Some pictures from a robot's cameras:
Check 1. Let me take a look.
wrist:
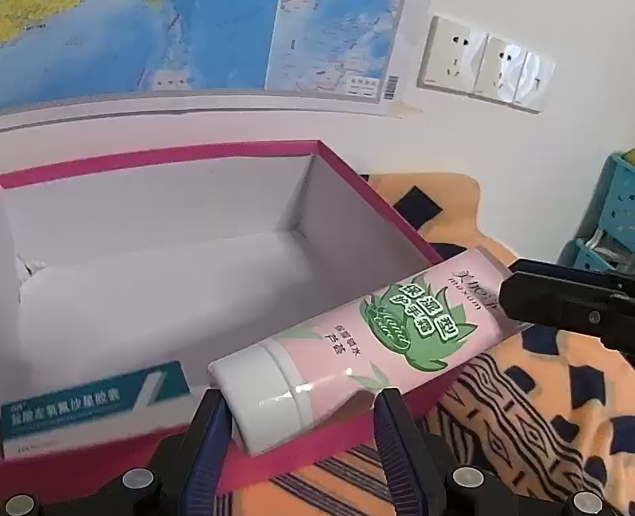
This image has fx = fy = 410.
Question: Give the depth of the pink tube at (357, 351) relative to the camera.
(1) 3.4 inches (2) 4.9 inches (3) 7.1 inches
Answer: (2)

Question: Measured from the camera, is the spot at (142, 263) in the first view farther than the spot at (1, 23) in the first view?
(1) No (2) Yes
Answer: (2)

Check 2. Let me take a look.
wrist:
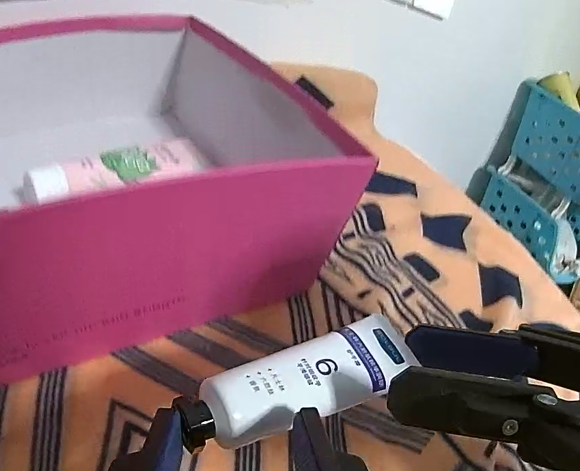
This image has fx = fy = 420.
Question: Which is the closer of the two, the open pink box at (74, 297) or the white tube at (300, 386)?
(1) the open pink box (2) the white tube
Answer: (2)

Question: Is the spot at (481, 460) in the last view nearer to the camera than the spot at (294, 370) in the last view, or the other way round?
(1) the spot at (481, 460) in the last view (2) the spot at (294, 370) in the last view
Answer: (2)

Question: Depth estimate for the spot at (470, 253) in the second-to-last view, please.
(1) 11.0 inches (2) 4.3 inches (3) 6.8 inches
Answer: (3)

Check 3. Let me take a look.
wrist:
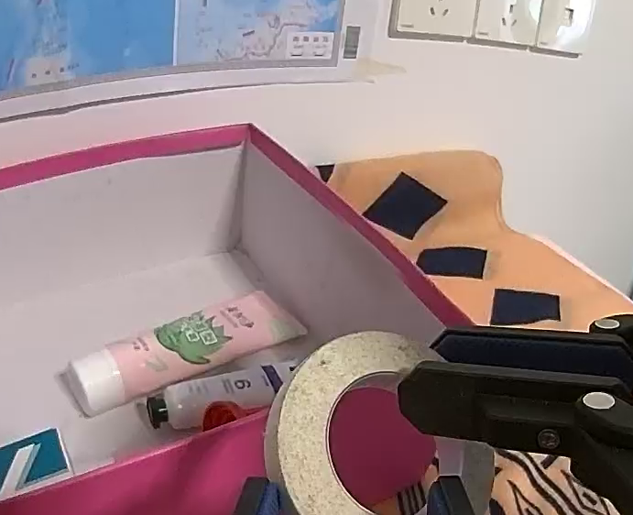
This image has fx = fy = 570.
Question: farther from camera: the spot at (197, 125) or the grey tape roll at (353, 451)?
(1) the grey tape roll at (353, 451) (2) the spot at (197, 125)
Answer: (2)

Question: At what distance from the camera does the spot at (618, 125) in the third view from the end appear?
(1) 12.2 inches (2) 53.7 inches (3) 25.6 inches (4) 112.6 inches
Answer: (3)

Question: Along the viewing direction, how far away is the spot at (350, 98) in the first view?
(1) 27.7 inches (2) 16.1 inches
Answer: (2)

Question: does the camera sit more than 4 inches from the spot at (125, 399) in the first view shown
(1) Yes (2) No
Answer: (1)

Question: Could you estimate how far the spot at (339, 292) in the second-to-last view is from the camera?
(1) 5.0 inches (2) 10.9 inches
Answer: (2)

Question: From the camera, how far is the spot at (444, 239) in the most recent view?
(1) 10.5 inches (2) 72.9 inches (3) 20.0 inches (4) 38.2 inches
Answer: (3)

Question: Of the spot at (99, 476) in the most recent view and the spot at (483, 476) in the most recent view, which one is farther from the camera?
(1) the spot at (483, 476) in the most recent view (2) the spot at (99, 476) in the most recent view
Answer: (2)

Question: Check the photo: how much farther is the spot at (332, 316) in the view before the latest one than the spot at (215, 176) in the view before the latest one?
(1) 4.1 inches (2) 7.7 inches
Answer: (1)

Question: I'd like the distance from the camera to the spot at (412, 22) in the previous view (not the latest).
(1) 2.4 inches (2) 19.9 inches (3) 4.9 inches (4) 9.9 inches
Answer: (2)

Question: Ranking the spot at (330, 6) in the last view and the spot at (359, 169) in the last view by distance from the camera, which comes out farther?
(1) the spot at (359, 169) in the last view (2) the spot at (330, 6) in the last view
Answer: (1)

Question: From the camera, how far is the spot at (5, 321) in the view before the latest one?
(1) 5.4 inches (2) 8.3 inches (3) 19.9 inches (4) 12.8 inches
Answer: (1)

